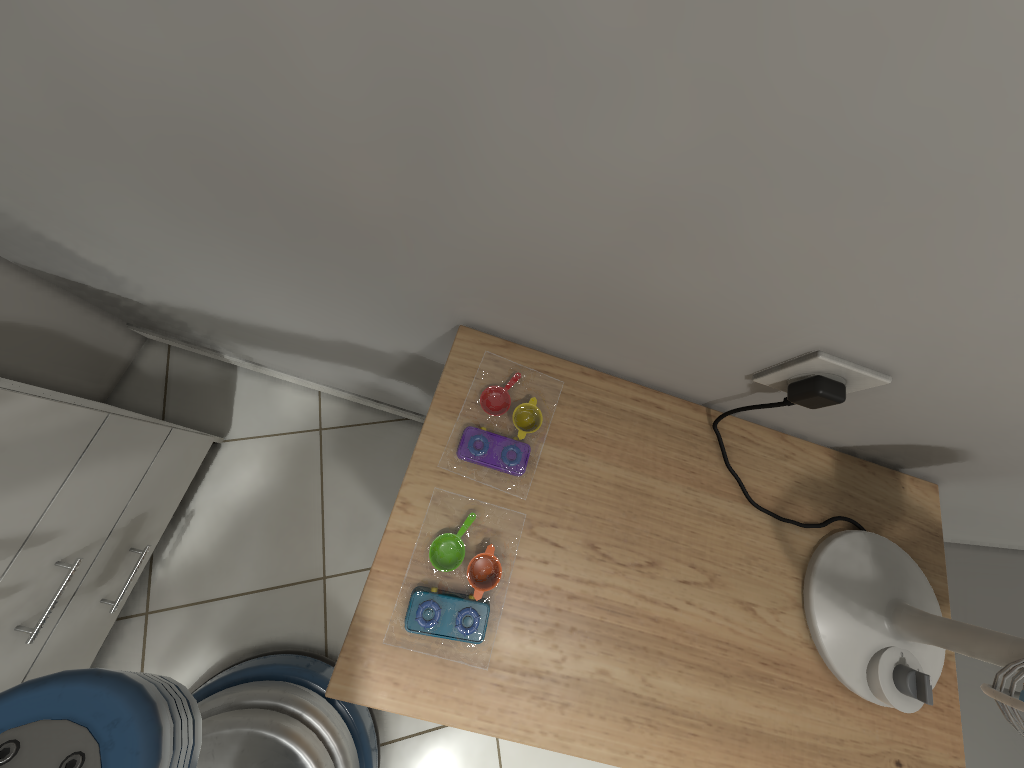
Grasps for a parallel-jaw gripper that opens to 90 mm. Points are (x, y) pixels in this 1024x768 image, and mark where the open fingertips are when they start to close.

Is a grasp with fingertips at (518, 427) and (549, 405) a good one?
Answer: Yes

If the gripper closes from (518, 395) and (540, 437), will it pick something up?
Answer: Yes

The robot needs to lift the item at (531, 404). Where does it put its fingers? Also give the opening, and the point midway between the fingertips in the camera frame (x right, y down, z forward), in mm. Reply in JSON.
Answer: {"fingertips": [[513, 402], [545, 427]], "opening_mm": 55, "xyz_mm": [23, 42, 492]}

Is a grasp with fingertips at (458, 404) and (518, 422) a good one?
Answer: No

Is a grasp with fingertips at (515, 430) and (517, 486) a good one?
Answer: Yes

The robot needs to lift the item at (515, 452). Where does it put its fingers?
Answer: [[487, 480], [504, 426]]

